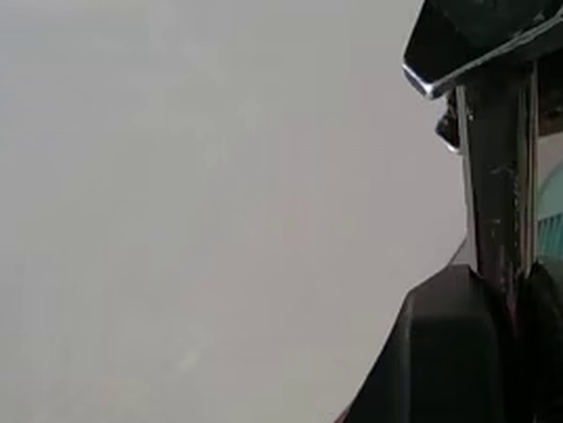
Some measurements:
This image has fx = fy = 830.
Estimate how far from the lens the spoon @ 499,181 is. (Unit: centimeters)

about 9.3 cm

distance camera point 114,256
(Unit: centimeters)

about 75.4 cm

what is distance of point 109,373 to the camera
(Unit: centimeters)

about 73.9 cm

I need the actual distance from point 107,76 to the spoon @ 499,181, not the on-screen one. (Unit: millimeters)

about 683 mm

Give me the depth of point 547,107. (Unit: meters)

about 0.111 m

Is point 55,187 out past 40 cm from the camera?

yes

